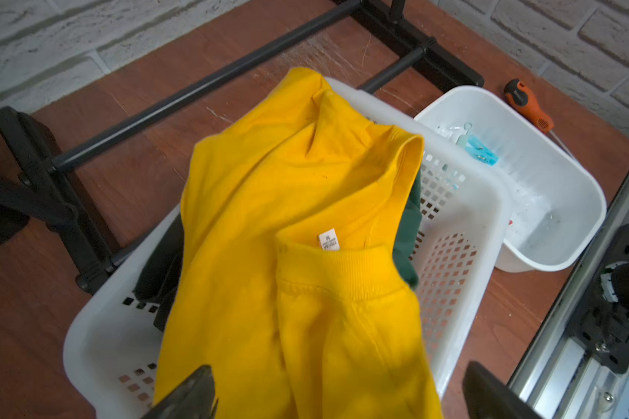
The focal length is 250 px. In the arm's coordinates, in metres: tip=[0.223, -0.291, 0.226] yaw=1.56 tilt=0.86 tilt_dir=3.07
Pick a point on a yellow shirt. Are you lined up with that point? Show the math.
Yellow shirt: at (299, 319)
Where the gripper would land if lowered straight down: (337, 366)
Gap right in the picture ≈ -0.020 m
Gap up in the picture ≈ 0.020 m
Picture right, in the arm's axes = (cos(yaw), sin(yaw)) = (cos(1.56), sin(1.56)) = (0.011, 1.000)
Picture up, in the arm's axes = (-sin(yaw), cos(yaw)) = (-1.000, 0.011)
Move = gap right * picture right + gap up * picture up = -0.020 * (0.011, 1.000) + 0.020 * (-1.000, 0.011) = (-0.020, -0.020) m
Goal = tip + move = (0.223, -0.291) + (-0.020, -0.020) = (0.203, -0.311) m
Distance to move = sqrt((-0.020)^2 + (-0.020)^2) = 0.028 m
Lined up (within 0.02 m)? 0.028 >= 0.02, so no
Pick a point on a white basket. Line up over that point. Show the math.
White basket: at (559, 199)
Where the gripper would land if lowered straight down: (337, 366)
Gap right in the picture ≈ 0.328 m
Gap up in the picture ≈ 0.183 m
Picture right, in the arm's axes = (cos(yaw), sin(yaw)) = (cos(1.56), sin(1.56)) = (0.011, 1.000)
Picture up, in the arm's axes = (-sin(yaw), cos(yaw)) = (-1.000, 0.011)
Move = gap right * picture right + gap up * picture up = 0.328 * (0.011, 1.000) + 0.183 * (-1.000, 0.011) = (-0.179, 0.330) m
Goal = tip + move = (0.223, -0.291) + (-0.179, 0.330) = (0.044, 0.039) m
Distance to move = sqrt((-0.179)^2 + 0.330^2) = 0.375 m
Lined up already (within 0.02 m)? 0.375 >= 0.02, so no
